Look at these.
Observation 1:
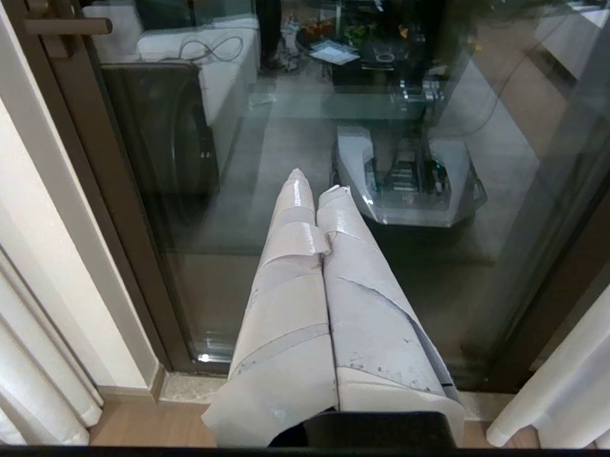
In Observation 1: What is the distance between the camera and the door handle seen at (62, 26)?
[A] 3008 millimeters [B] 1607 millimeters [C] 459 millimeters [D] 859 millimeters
[C]

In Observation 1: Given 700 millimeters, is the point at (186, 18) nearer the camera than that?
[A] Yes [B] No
[A]

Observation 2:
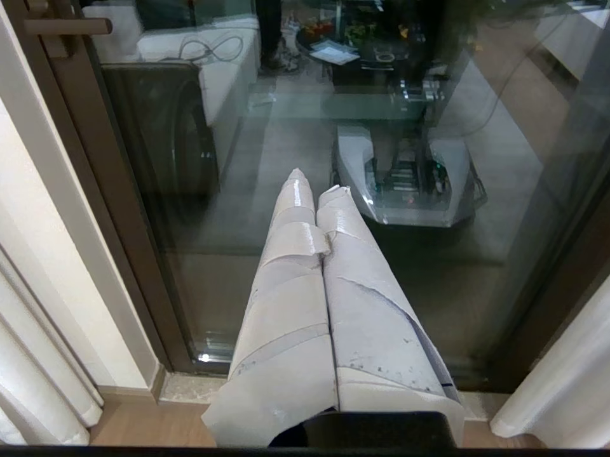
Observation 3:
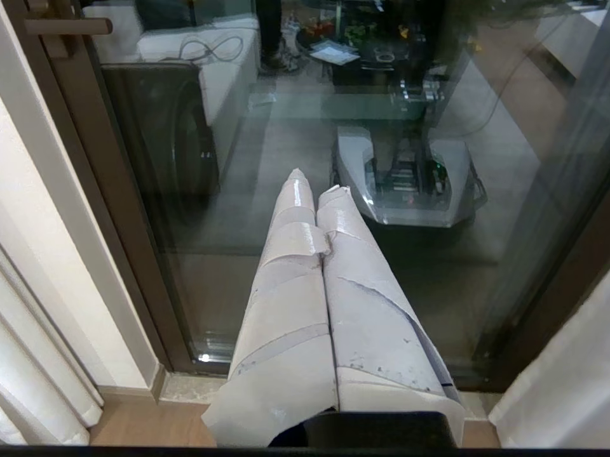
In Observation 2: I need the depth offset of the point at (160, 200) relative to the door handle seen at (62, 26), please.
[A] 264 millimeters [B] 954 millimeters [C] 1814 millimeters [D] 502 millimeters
[A]

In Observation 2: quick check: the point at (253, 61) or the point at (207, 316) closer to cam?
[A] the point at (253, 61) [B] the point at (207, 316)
[A]

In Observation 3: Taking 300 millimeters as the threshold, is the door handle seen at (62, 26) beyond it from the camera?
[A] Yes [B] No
[A]

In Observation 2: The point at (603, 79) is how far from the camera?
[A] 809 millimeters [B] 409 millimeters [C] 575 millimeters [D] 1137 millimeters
[C]

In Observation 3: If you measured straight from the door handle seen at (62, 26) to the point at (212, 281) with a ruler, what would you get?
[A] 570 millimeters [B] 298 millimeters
[A]

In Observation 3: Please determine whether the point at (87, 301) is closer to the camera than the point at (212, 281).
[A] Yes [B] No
[A]

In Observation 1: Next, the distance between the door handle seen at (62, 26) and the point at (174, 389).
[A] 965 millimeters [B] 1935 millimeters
[A]

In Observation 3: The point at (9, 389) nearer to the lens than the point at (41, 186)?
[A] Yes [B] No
[B]

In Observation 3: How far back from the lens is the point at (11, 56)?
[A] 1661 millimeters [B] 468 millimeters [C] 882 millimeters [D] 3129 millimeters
[B]

